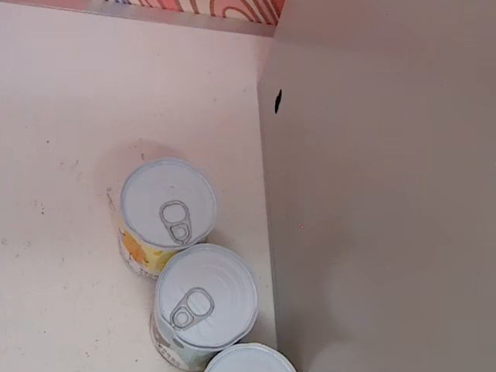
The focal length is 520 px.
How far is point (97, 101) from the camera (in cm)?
49.4
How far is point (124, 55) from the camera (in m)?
0.529
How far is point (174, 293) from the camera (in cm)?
36.7
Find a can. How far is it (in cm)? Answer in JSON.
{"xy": [204, 312], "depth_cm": 36.7}
